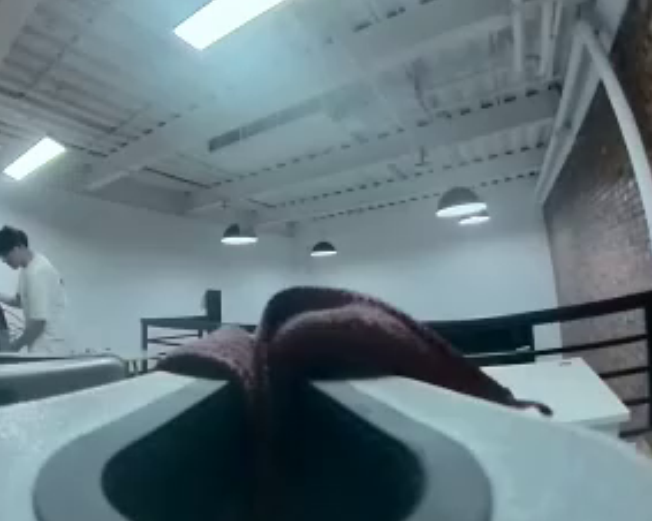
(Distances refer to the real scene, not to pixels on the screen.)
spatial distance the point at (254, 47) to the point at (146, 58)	87 cm
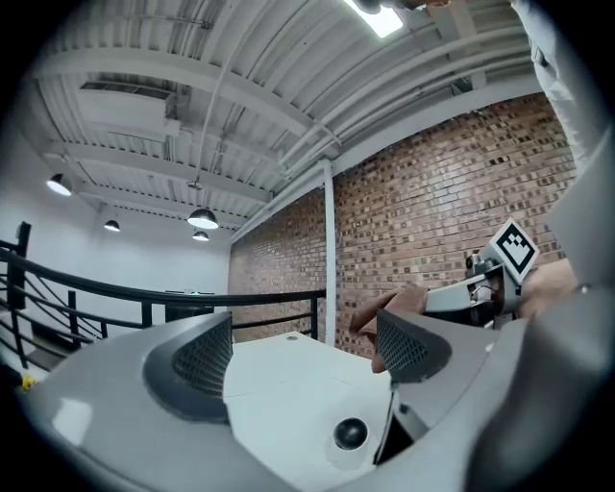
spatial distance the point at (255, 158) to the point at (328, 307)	246 cm
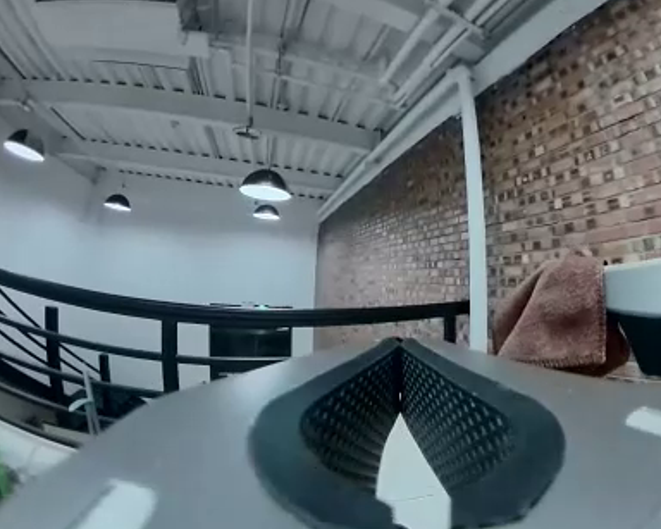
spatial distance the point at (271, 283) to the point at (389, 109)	445 cm
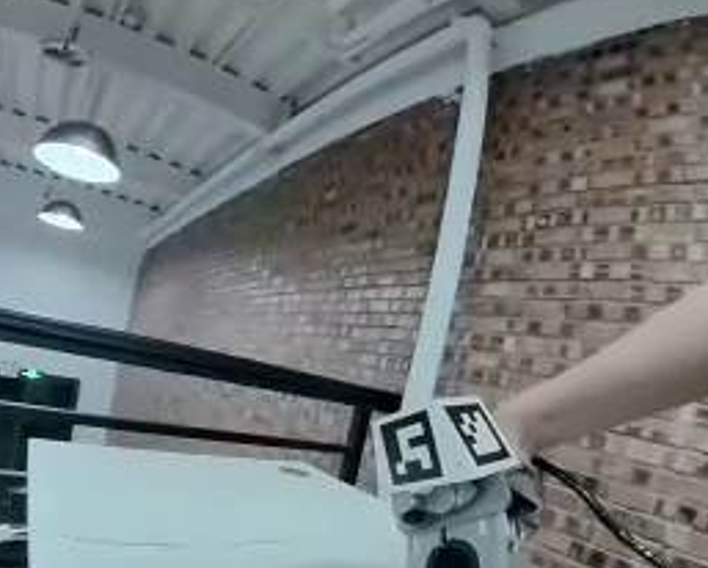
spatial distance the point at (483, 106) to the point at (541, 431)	155 cm
